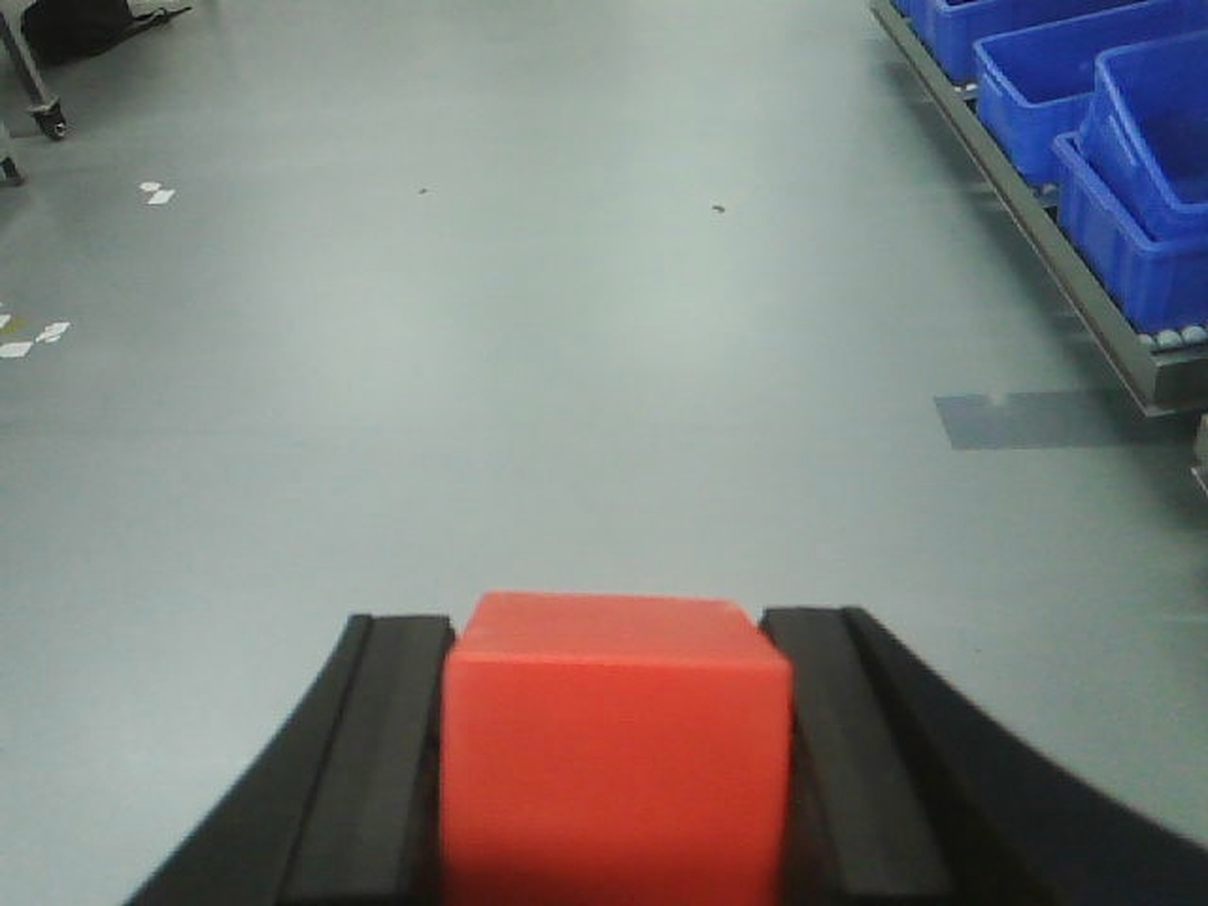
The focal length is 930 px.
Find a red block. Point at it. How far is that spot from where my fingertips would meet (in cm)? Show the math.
Where the fingertips would meet: pixel (603, 654), depth ≈ 12.0 cm
Red block: pixel (614, 757), depth ≈ 8.8 cm
Forward = object depth - fingertip depth = 8.8 - 12.0 = -3.2 cm
Right of the fingertips ≈ 0.1 cm
Down from the fingertips ≈ 0.1 cm
Total distance = √(forward² + right² + down²) = √((-3.2)² + 0.1² + 0.1²) = 3.2 cm
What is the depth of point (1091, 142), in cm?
127.1
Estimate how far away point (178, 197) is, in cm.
248.0
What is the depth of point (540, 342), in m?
1.76
